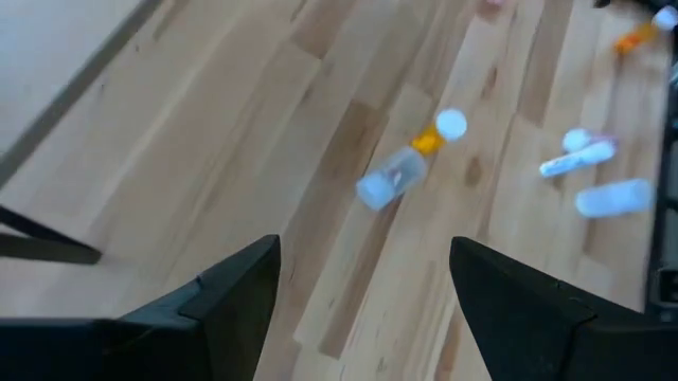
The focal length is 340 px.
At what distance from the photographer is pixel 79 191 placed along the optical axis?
0.26 m

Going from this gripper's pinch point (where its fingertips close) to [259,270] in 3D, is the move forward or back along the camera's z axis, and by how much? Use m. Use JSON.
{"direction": "back", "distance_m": 0.027}

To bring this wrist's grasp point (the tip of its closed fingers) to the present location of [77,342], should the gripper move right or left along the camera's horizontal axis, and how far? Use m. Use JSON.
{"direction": "left", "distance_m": 0.036}

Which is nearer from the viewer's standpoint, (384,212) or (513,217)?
(384,212)

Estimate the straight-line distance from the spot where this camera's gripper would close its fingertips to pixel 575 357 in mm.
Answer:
60

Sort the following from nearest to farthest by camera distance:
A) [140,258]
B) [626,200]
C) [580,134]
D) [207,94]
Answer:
[140,258]
[207,94]
[626,200]
[580,134]

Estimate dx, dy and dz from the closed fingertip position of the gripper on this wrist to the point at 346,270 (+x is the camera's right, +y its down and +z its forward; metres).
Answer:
(-0.005, 0.050, 0.198)

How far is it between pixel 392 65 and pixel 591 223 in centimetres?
29.7

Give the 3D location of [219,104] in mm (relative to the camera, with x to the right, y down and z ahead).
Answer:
(-110, -81, 310)

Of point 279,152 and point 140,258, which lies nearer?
point 140,258

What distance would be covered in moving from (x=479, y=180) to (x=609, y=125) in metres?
0.23

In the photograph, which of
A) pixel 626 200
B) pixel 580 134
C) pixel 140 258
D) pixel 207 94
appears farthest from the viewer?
pixel 580 134

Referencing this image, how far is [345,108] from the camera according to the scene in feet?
1.13

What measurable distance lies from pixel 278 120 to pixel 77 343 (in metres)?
0.30

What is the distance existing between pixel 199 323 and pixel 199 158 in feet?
0.86

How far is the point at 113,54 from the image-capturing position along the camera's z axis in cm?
29.3

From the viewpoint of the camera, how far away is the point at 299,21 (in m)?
0.35

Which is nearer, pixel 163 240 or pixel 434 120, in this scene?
pixel 163 240

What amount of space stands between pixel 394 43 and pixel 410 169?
6.17 inches

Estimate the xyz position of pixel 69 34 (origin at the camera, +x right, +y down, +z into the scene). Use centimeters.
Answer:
(-22.9, -13.4, 28.6)

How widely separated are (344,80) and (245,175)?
0.14m

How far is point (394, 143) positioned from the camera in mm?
350

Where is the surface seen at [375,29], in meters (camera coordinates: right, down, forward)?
(0.038, -0.182, 0.378)

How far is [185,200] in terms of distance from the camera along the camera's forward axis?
0.28m

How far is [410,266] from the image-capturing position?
1.067 ft

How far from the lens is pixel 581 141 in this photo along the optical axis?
39.8cm

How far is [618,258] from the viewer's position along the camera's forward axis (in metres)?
0.40
